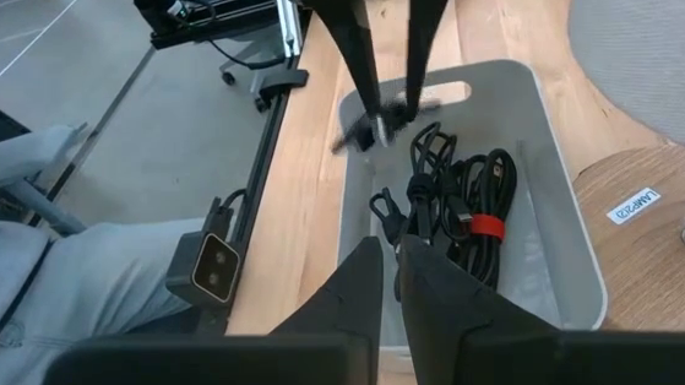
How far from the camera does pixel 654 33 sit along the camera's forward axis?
3.68 inches

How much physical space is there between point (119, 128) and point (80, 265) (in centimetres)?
187.2

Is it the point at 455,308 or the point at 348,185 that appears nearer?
the point at 455,308

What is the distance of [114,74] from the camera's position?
8.823 ft

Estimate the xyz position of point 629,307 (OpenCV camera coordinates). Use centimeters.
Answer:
(15.2, 6.1, 20.5)

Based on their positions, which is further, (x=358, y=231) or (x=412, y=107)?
(x=358, y=231)

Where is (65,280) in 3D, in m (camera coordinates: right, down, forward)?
(-0.423, 0.134, 0.616)

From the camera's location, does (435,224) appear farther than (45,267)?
No

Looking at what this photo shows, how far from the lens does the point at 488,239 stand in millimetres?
261

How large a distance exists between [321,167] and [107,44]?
3409 millimetres

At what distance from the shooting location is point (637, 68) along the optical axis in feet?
0.332

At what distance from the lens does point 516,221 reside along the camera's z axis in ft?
0.918

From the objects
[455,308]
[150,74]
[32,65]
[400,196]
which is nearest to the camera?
[455,308]

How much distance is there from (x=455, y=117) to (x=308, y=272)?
171 mm

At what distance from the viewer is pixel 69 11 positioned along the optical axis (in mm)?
3841

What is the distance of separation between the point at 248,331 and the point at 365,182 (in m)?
0.148

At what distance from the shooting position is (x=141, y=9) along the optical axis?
62.9cm

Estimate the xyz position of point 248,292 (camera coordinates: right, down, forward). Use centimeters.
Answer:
(-7.7, 8.2, 32.8)

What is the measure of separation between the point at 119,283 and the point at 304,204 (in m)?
0.430

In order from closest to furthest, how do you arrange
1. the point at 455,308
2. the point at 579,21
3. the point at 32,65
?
the point at 455,308, the point at 579,21, the point at 32,65

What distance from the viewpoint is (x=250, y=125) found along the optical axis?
1.849 metres

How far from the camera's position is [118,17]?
333.7 centimetres

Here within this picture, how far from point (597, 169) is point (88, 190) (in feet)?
7.271
